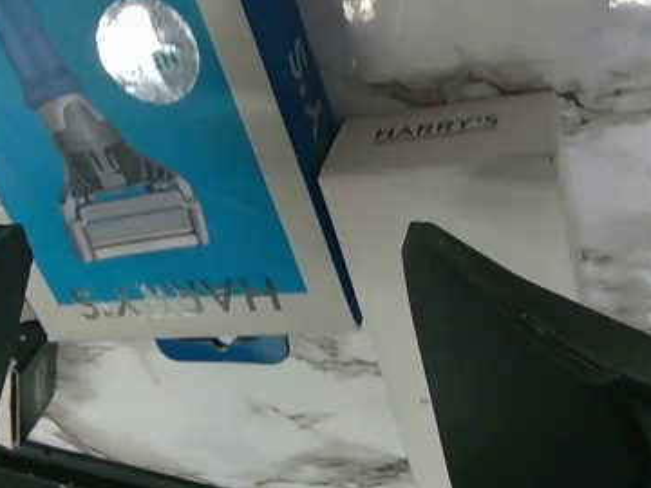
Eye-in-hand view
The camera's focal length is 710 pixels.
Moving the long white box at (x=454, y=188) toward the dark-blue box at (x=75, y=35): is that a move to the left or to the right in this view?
Left

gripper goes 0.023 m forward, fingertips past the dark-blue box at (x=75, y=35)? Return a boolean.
False

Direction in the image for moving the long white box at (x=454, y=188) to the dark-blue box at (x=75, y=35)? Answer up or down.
Up

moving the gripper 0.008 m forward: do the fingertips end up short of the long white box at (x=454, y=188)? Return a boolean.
True

